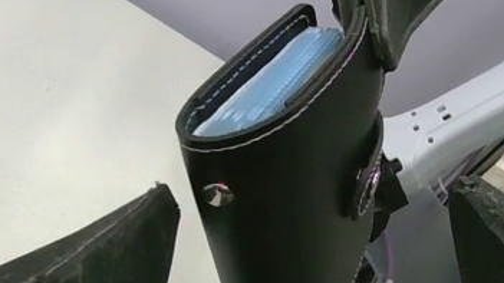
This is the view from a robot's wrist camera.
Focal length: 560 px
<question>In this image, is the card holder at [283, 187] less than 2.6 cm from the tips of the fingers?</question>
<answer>Yes.</answer>
